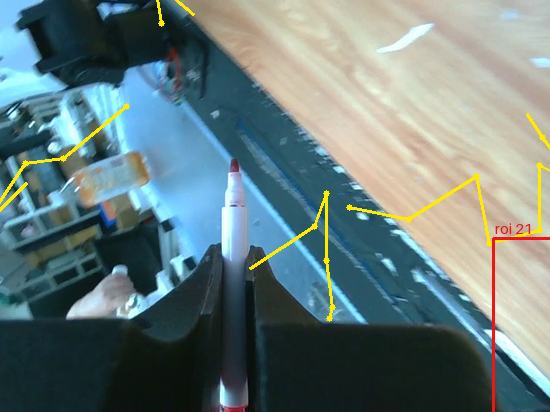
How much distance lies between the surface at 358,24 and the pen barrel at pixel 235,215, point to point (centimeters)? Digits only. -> 17.1
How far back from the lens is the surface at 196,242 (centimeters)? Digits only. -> 72.4
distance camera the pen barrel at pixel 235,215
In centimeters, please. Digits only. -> 13.0
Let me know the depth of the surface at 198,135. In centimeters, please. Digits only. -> 50.3
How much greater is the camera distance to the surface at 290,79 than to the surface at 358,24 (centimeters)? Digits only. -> 7.5
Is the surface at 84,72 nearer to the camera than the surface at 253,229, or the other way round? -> surface at 84,72
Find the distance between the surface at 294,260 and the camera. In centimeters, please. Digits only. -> 42.4
